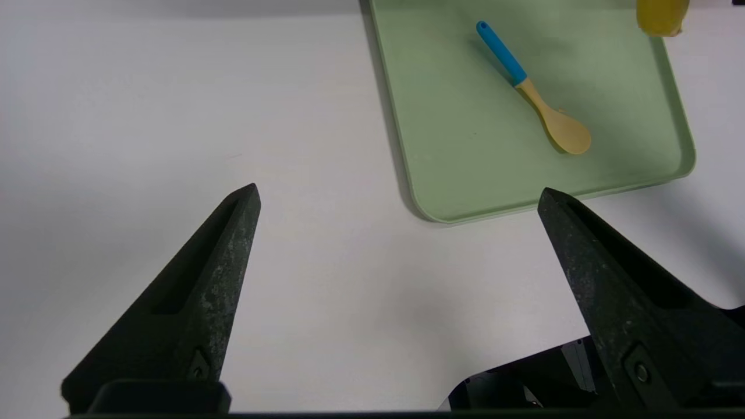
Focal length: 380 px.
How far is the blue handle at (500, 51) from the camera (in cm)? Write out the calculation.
Real size ~ 7.6 cm
Edges: (480, 21), (521, 82)
Apparent size = sqrt((521 - 480)**2 + (82 - 21)**2) = 73 px
Distance from the camera = focal length * real size / apparent size = 380 * 7.6 / 73 = 39.6 cm
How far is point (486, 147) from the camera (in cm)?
38.5
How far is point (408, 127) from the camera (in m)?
0.37
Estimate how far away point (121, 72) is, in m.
0.31
